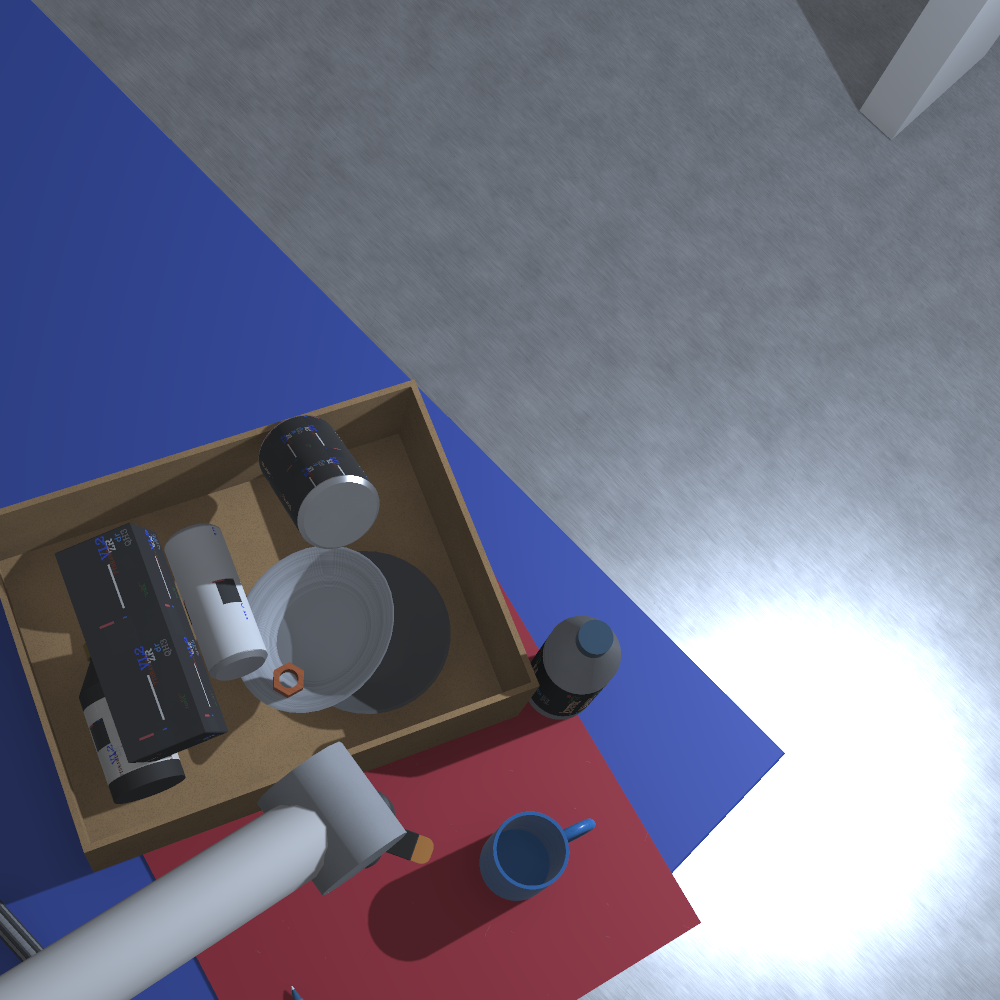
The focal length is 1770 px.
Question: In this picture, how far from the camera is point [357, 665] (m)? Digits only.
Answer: 1.55

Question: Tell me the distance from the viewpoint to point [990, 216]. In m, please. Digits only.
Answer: 2.77

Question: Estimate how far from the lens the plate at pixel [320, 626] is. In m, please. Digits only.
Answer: 1.58

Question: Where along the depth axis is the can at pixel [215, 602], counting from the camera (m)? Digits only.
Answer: 1.54

